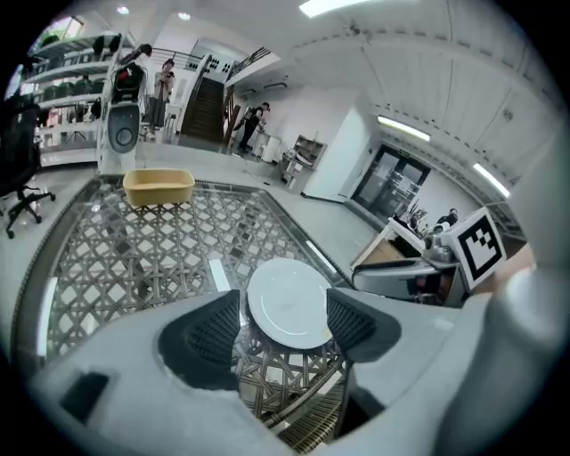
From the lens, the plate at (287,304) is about 0.7 ft away.
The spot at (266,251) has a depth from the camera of 1.0 ft.
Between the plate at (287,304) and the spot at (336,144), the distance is 11.1 ft.
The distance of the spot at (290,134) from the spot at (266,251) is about 13.1 ft.
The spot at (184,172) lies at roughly 1.0 ft from the camera.
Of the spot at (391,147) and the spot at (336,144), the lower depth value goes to the spot at (336,144).
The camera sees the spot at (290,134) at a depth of 11.0 ft.
